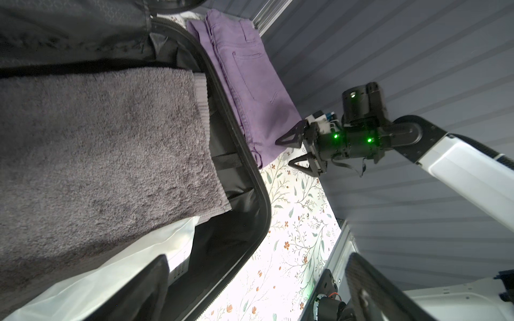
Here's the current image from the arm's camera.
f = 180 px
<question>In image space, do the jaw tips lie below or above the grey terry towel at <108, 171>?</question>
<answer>Below</answer>
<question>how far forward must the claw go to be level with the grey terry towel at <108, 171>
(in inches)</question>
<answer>Approx. 4.5 in</answer>
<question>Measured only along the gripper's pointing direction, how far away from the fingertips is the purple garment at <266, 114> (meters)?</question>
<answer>Approx. 0.422 m</answer>
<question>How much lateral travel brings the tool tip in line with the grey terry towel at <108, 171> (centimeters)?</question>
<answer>Left 16.4 cm</answer>
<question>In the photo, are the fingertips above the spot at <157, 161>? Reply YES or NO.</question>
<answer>NO</answer>
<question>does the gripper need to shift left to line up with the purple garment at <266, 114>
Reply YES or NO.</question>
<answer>NO</answer>
